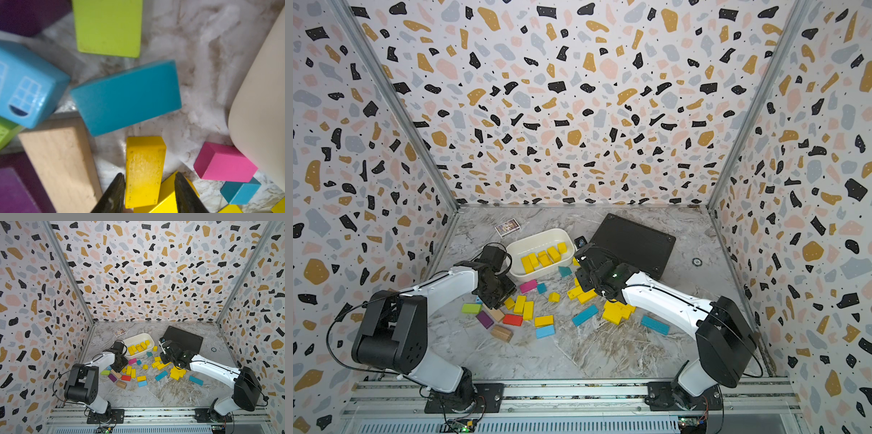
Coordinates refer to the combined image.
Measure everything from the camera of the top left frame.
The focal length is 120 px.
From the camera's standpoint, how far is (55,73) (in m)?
0.065

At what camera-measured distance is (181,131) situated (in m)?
0.098

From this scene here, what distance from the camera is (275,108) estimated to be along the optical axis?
0.057 meters

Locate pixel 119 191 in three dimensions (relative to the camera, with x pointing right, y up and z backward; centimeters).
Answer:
(-1.5, -5.3, -7.9)

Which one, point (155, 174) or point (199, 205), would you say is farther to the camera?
point (155, 174)

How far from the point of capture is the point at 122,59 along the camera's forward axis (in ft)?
0.247

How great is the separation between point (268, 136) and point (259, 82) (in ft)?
0.102

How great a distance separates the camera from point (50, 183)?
81mm

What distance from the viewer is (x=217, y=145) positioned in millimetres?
102

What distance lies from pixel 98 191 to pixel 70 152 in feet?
0.153

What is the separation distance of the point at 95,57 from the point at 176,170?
110 millimetres

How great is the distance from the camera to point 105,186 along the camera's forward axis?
10.6 centimetres

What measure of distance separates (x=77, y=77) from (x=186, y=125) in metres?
0.084

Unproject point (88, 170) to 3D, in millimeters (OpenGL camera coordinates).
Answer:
(-37, -42, -84)

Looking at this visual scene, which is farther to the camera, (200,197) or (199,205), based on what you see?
(200,197)

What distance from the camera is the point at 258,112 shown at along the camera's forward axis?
0.065 m

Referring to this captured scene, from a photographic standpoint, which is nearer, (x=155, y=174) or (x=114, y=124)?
(x=114, y=124)
